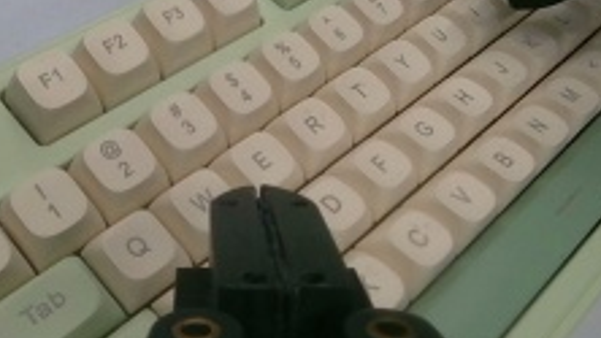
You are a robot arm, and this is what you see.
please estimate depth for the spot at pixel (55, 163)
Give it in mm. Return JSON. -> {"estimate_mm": 131}
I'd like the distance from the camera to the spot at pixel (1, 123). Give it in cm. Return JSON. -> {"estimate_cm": 13.3}
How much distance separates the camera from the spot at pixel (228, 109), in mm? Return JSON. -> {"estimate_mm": 146}
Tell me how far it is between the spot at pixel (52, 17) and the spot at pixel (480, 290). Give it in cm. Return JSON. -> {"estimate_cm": 16.1}
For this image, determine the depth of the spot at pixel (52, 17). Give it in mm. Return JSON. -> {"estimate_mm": 198}
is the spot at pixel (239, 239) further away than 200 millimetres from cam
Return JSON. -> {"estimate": false}
